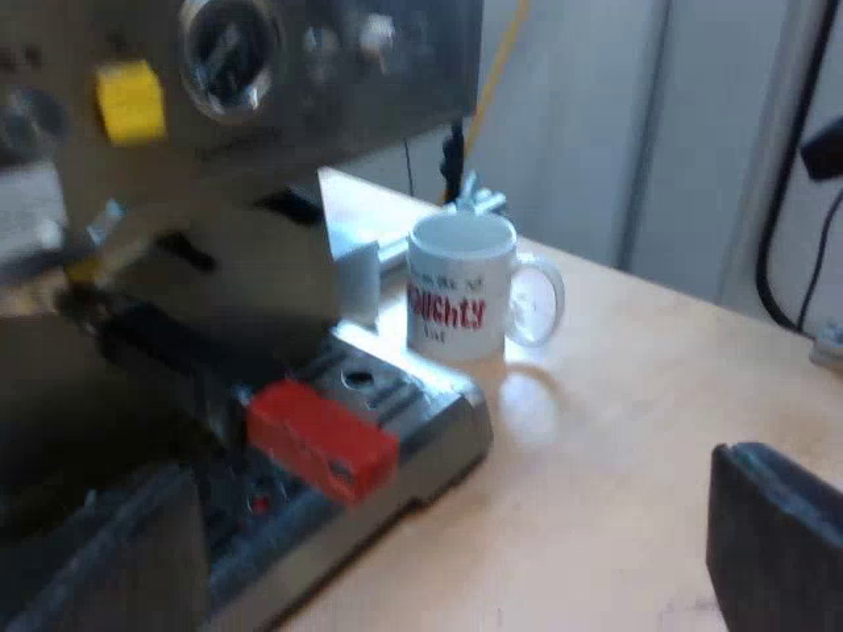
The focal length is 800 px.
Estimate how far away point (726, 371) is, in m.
0.61
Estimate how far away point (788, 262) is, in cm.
141.0
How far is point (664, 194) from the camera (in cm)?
146.3
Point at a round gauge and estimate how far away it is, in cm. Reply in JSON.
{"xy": [232, 54], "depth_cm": 27.7}
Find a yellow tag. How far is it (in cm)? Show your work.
Position in the image: (129, 99)
Opposite edges: (126, 62), (135, 145)
Span in the image = sqrt((135 - 126)^2 + (145 - 62)^2) = 83 px
Physical span: about 2.5 cm
Depth = focal length * physical span / span in the image = 800 * 2.5 / 83 = 24.1 cm
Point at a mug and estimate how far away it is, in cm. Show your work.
Position in the image: (459, 303)
Opposite edges: (408, 287), (563, 287)
Span in the image = 563 - 408 = 155 px
Physical span: about 11.4 cm
Depth = focal length * physical span / span in the image = 800 * 11.4 / 155 = 58.8 cm
